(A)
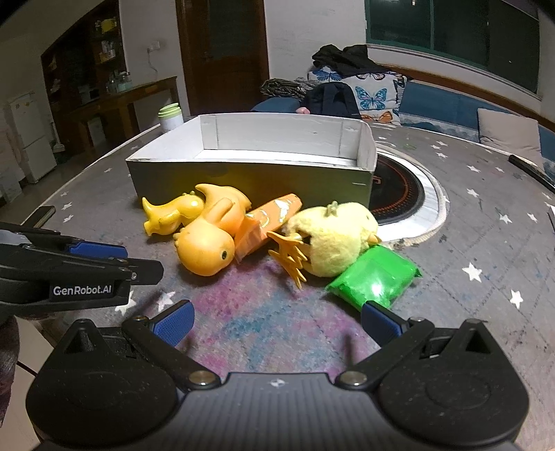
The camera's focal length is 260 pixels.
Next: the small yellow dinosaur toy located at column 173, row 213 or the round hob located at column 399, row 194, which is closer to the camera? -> The small yellow dinosaur toy
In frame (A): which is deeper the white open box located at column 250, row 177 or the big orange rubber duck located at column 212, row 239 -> The white open box
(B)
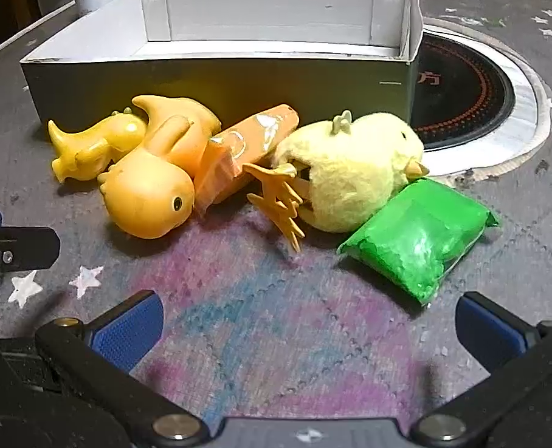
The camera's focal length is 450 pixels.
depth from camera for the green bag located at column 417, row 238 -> Approx. 0.199 metres
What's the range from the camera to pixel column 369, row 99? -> Approx. 0.245 metres
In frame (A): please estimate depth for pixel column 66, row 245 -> Approx. 0.148 metres
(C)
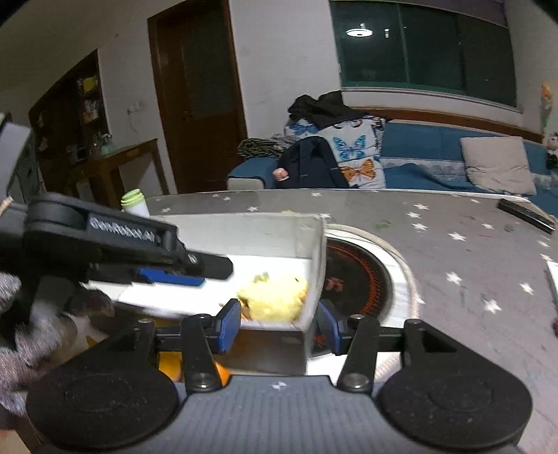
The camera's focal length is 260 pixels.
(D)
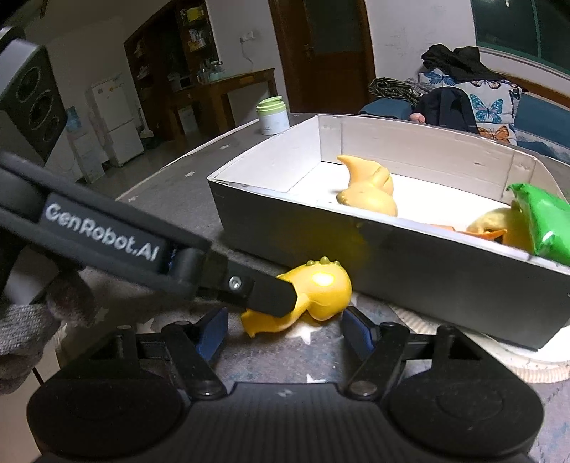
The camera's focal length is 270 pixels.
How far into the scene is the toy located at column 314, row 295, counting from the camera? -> Approx. 0.151 metres
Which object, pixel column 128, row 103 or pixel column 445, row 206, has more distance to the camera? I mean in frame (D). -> Pixel column 128, row 103
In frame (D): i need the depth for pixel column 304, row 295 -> Approx. 0.151 metres
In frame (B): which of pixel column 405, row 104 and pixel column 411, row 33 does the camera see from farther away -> Pixel column 411, row 33
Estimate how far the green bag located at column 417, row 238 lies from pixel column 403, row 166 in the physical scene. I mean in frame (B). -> Approx. 0.040 metres
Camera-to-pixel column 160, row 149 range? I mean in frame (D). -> Approx. 3.582 metres
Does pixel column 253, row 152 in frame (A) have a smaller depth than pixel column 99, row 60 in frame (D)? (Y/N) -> Y
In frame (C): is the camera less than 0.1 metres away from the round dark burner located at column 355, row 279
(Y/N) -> N
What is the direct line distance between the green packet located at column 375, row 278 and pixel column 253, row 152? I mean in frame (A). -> Approx. 0.315 metres
